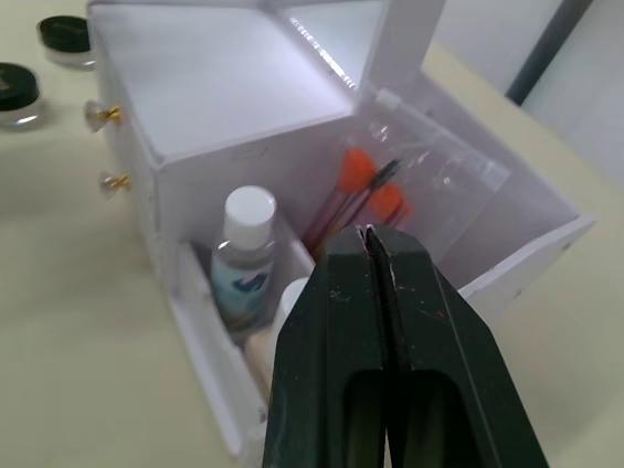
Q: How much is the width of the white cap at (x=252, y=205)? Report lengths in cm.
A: 2.1 centimetres
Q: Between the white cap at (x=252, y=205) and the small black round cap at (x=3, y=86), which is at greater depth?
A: The small black round cap
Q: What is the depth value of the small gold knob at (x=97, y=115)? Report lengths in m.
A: 0.259 metres
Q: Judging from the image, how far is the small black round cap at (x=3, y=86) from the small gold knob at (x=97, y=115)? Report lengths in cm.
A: 15.1 centimetres
